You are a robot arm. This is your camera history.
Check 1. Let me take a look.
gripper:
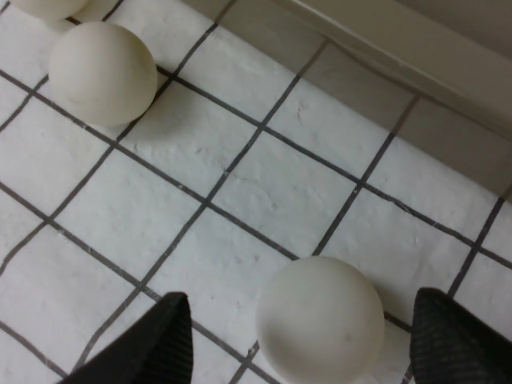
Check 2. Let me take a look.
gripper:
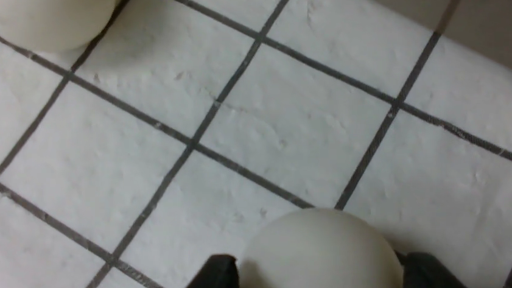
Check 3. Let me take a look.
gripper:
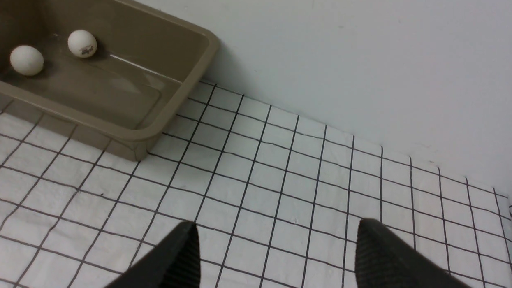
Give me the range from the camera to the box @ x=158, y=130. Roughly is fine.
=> ~42 cm
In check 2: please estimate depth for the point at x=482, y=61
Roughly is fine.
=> ~16 cm
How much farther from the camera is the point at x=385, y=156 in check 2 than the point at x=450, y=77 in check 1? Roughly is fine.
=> 5 cm
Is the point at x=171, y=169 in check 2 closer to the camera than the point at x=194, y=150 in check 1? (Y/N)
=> Y
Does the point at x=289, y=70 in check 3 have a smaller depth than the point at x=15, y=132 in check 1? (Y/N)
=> N
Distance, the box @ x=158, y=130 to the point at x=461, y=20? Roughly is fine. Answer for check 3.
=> ~38 cm
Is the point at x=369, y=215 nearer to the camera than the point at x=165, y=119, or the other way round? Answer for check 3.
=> the point at x=165, y=119
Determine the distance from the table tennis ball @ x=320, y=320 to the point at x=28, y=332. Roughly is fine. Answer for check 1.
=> ~11 cm
